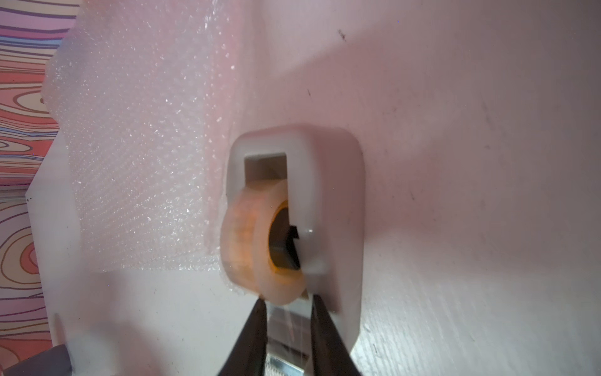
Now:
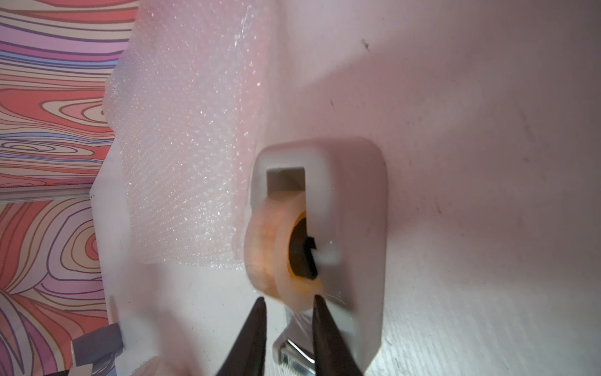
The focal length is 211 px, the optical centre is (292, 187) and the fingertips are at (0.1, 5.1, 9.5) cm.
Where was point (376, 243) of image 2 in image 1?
[355, 233]
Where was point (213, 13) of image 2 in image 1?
out of view
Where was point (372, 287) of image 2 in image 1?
[351, 276]
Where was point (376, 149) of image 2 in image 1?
[353, 139]
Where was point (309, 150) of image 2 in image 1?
[290, 135]
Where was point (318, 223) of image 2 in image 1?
[301, 211]
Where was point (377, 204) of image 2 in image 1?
[355, 192]
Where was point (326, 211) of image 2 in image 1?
[309, 198]
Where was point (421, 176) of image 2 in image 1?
[396, 165]
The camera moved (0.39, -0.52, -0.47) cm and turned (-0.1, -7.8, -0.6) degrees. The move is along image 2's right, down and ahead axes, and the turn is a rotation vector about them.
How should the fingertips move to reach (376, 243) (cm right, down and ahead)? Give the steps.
In image 1: (355, 233)
Lens distortion: small
Without the rotation = (355, 233) rotated by (0.1, 7.8, 0.6) degrees = (387, 236)
Disparity in x = 387 - 376 = 11 px
Pixels from centre = 387 - 292 = 95 px
Depth = (focal length × move right - pixels from centre × move ahead) / disparity = (211 × 0.39 - 95 × (-0.47)) / 11 = (82.29 - (-44.65)) / 11 = 126.94 / 11 = 11.5 cm
Right of the camera ≈ 4.6 cm
Down from the camera ≈ 2.8 cm
Offset = (right, down, depth) - fingertips = (4.6, 2.8, 11.5) - (0.1, 5.1, 9.5) = (4.5, -2.3, 2.0) cm
Would the fingertips close on that exact spot? no
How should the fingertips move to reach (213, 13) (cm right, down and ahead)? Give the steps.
In image 1: out of view, so can't triangulate
Estimated depth ≈ 19.8 cm
Right of the camera ≈ -7.4 cm
Down from the camera ≈ -15.3 cm
Offset = (right, down, depth) - fingertips = (-7.4, -15.3, 19.8) - (0.1, 5.1, 9.5) = (-7.5, -20.4, 10.3) cm
Would the fingertips close on that exact spot? no
